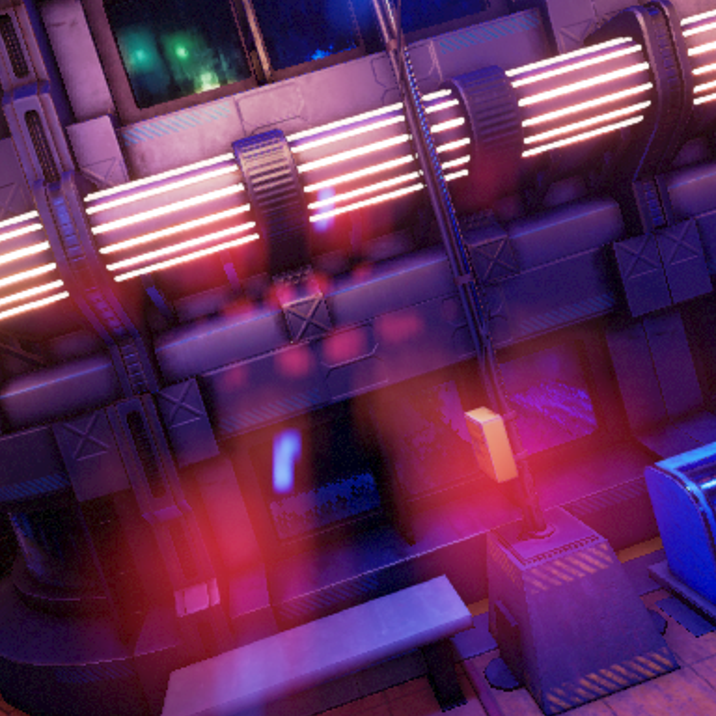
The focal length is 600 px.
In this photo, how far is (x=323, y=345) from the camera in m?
5.65

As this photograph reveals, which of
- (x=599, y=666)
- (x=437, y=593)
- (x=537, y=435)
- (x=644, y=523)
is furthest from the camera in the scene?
(x=537, y=435)

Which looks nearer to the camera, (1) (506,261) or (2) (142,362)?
(2) (142,362)

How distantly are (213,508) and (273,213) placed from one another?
10.3 ft

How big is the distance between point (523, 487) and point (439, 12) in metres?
4.84

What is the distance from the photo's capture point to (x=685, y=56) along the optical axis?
4.95 metres

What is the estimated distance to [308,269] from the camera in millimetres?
5603

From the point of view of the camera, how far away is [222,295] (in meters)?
5.58

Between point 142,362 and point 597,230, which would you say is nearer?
point 142,362

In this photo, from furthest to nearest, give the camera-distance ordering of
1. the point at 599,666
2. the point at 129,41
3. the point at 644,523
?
the point at 644,523 → the point at 129,41 → the point at 599,666

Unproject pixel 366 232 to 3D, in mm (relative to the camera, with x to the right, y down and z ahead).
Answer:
(55, -1205, 5576)

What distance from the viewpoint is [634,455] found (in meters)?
6.66

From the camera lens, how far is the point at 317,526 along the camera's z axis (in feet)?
21.6

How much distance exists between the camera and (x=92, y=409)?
530 centimetres

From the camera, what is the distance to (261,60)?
5.36 metres

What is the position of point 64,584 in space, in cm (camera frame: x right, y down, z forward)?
(-335, 254, 669)

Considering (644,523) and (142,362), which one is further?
(644,523)

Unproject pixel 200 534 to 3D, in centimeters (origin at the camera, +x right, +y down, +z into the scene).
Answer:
(-148, 160, 552)

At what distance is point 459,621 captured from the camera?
481 cm

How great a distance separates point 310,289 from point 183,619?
3.20 metres

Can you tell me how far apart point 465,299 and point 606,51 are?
242 centimetres

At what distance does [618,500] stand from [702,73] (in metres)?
4.01

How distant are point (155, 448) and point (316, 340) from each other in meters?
1.74
